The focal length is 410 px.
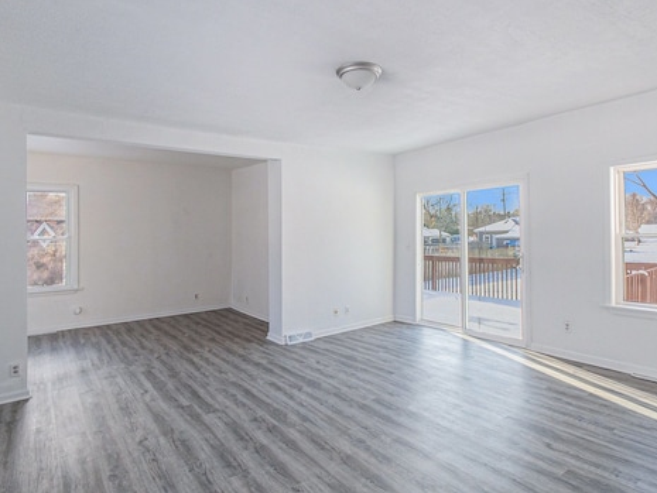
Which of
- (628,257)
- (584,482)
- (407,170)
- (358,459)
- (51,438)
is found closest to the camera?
(584,482)

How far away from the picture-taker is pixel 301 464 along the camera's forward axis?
260 centimetres

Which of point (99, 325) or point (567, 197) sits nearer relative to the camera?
point (567, 197)

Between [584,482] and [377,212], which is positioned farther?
[377,212]

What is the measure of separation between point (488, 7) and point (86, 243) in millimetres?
6723

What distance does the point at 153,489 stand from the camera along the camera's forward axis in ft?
8.04

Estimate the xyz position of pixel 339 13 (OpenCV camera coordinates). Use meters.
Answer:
(0.07, -1.29, 2.21)

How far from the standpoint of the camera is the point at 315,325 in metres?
5.72

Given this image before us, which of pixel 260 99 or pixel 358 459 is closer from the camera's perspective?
pixel 358 459

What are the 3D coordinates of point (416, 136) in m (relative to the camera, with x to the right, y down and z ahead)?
(1.13, -1.41, 5.06)

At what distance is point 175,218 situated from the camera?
759 centimetres

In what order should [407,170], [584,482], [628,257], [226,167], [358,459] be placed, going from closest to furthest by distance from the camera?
1. [584,482]
2. [358,459]
3. [628,257]
4. [407,170]
5. [226,167]

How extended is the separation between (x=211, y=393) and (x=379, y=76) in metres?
3.06

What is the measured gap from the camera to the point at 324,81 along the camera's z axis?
10.5 ft

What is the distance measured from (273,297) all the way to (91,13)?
387 centimetres

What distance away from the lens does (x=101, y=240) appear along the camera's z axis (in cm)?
696

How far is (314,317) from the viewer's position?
18.7 feet

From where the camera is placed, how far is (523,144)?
4.49 meters

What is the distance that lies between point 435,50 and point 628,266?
9.53 ft

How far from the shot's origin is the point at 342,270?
595 cm

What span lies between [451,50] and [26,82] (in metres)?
3.22

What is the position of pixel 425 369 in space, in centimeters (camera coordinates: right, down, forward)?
(101, 124, 413)

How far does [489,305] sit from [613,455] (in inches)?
119
